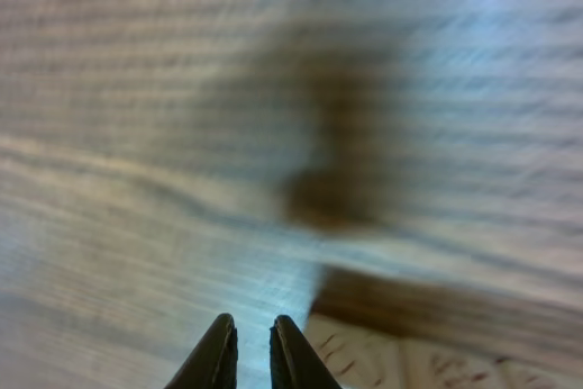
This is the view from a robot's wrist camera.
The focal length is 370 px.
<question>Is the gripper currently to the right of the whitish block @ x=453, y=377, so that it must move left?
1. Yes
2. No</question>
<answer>2. No</answer>
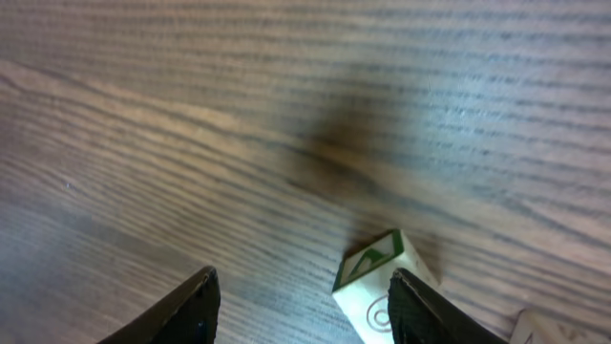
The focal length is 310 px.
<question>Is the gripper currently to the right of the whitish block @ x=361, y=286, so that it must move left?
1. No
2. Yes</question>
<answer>1. No</answer>
